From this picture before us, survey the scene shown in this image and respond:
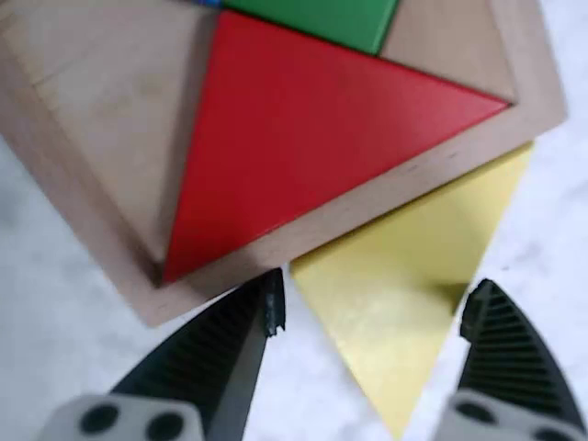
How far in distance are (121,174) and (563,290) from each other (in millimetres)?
133

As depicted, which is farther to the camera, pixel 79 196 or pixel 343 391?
pixel 343 391

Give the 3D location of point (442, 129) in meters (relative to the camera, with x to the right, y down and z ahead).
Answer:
(0.034, -0.022, 0.100)

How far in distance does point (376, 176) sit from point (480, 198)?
2.8cm

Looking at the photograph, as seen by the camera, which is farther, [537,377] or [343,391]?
[343,391]

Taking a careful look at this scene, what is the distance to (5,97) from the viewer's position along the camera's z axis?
0.312 ft

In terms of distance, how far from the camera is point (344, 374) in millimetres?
135

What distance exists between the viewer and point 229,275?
11.2cm

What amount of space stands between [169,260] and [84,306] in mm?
35

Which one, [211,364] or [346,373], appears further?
[346,373]

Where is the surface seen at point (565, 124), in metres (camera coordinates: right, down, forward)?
(0.070, -0.026, 0.111)

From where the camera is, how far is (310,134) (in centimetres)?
10.0

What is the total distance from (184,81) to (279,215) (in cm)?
4.0

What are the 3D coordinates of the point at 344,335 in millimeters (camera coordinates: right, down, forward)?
(12, 33, 121)

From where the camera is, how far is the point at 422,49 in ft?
0.310

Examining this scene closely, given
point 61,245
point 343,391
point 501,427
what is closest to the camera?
point 501,427

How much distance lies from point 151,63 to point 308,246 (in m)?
0.059

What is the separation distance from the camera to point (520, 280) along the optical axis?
0.126m

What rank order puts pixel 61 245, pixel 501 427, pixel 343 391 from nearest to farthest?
pixel 501 427 < pixel 61 245 < pixel 343 391

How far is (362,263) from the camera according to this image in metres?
0.113

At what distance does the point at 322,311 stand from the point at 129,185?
0.063 metres

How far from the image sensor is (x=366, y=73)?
0.314 feet

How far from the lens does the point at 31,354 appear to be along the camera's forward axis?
12.9 cm
